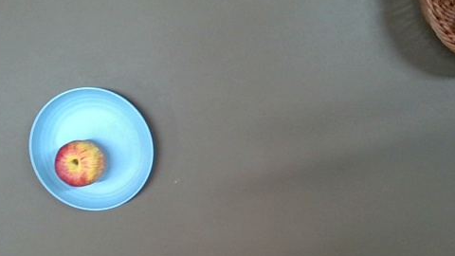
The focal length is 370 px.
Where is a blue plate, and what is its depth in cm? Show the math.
Position in the image: (82, 113)
Edge pixels: (29, 148), (153, 148)
Span in pixels = 153 − 29 = 124 px
Actual span ≈ 19.8 cm
Depth = focal length × actual span / span in pixels = 370 × 19.8 / 124 = 59.1 cm
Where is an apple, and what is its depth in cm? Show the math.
Position in the image: (79, 158)
Edge pixels: (55, 163), (105, 163)
Span in pixels = 105 − 55 = 50 px
Actual span ≈ 7.4 cm
Depth = focal length × actual span / span in pixels = 370 × 7.4 / 50 = 54.8 cm
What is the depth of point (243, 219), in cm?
64.1
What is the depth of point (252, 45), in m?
0.579
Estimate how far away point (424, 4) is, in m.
0.515
